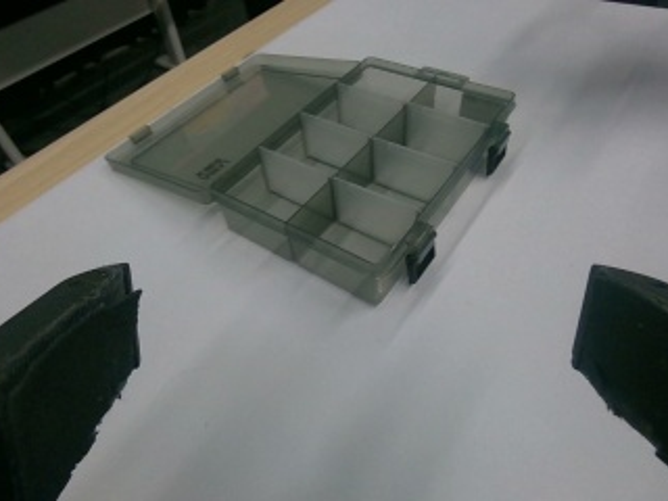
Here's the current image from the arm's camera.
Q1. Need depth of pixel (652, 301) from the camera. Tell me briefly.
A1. Roughly 75 mm.

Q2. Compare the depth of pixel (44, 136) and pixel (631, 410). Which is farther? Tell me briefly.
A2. Pixel (44, 136), by depth.

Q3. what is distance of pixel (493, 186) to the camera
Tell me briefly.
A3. It's 338 mm away.

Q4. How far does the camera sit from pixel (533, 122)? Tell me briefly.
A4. Looks like 384 mm.

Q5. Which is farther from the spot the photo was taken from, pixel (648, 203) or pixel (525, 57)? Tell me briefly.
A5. Pixel (525, 57) is more distant.

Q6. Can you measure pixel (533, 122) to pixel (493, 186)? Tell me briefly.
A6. Roughly 91 mm in a straight line.

